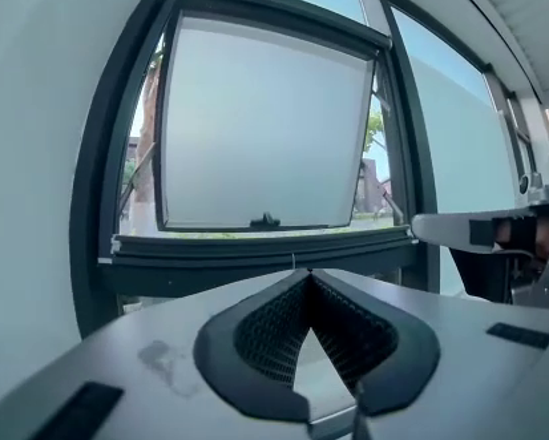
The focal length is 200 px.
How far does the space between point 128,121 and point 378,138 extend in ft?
2.685

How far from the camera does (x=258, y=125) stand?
0.671 metres

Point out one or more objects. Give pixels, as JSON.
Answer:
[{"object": "window", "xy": [99, 190]}]

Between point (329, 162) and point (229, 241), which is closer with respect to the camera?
point (229, 241)

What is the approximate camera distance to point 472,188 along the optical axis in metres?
0.748

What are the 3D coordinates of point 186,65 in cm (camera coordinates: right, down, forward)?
(-31.7, -49.2, 53.0)

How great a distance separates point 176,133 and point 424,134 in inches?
33.79

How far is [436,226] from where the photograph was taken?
0.136 metres

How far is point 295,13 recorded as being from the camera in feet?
1.421

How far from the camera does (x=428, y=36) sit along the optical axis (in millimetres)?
730

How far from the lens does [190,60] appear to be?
52.5 cm

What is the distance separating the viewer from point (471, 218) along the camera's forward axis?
0.354 feet

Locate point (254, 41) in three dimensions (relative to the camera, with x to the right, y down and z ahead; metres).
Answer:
(-0.094, -0.613, 0.534)

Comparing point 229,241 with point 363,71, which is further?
point 363,71

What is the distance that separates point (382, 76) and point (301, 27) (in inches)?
14.62

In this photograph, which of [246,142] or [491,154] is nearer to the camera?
[246,142]

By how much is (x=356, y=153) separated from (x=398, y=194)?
273 mm

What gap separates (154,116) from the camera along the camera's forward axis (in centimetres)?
55.4
